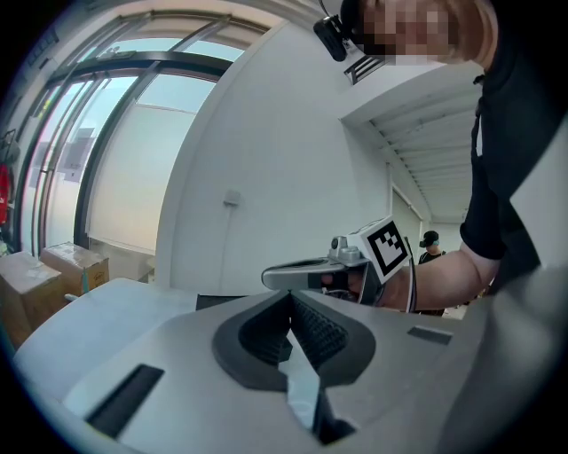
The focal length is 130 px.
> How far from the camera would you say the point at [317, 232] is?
104.3 centimetres
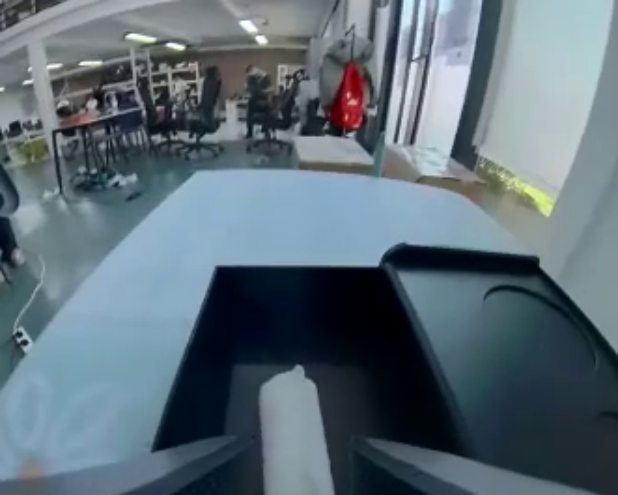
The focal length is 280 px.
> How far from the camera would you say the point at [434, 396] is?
11.0 centimetres
